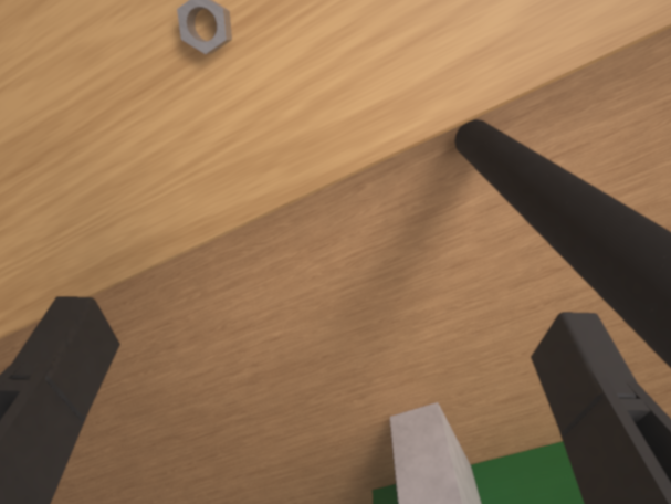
nearest pick (the spot at pixel 275,405, the nut at 190,29) = the nut at 190,29
lens-to-spot at pixel 142,213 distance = 219 mm
the spot at pixel 441,437 camera distance = 1268 mm
the spot at pixel 604,67 depth value = 903 mm
farther item, the spot at pixel 417,479 vs the spot at pixel 280,174 = the spot at pixel 417,479
the spot at pixel 133,123 depth from viewpoint = 197 mm
true distance the nut at 190,29 to the spot at pixel 275,405 = 1408 mm
